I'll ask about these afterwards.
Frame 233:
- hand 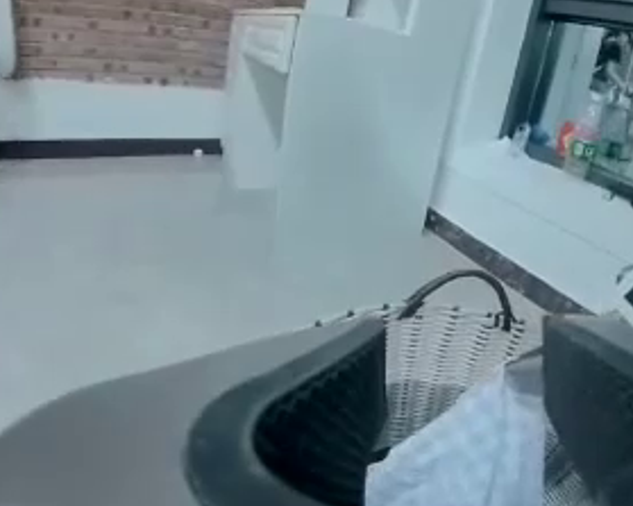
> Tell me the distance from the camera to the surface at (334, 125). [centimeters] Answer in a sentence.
Its depth is about 93.1 centimeters.
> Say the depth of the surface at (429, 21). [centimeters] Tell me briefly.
About 83.0 centimeters.
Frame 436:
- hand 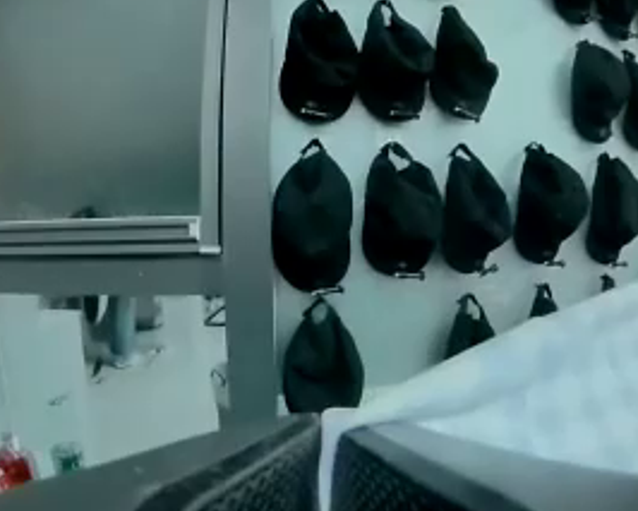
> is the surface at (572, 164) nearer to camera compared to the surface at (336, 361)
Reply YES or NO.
NO
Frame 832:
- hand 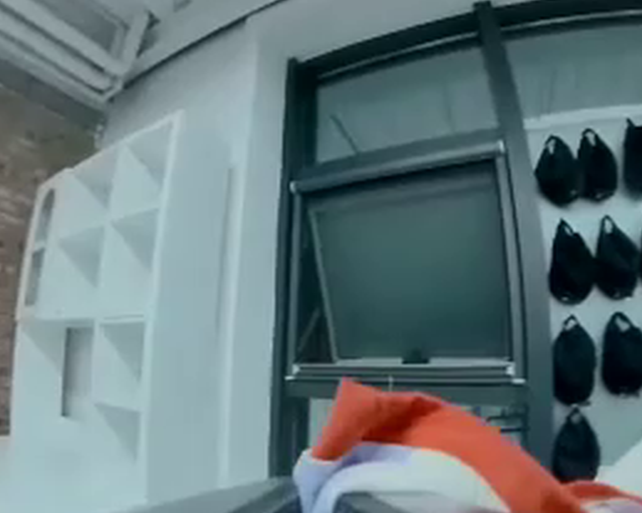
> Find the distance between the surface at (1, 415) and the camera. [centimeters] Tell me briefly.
About 127.3 centimeters from the camera.
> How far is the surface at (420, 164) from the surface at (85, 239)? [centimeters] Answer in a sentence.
They're about 127.4 centimeters apart.
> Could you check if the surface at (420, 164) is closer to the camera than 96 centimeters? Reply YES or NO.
NO
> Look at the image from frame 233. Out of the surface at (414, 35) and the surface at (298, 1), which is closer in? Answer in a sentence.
The closer one is the surface at (414, 35).
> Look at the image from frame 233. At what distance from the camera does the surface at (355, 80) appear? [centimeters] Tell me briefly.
Roughly 87.1 centimeters.
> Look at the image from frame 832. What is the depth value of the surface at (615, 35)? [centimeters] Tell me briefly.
Looks like 127.2 centimeters.
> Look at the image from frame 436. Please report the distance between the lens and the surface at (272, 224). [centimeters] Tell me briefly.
Close to 57.0 centimeters.
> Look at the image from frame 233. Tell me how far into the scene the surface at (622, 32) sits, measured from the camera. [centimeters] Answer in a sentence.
It's roughly 75.6 centimeters from the lens.
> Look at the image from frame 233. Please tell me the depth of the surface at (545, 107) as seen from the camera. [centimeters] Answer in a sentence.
I'd estimate 119.3 centimeters.
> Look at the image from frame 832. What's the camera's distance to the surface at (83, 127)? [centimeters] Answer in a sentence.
I'd say 186.8 centimeters.
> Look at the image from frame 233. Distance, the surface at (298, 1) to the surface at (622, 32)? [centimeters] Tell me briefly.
About 165.8 centimeters apart.
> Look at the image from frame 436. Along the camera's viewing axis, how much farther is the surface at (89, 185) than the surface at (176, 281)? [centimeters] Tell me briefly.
22.0 centimeters behind.
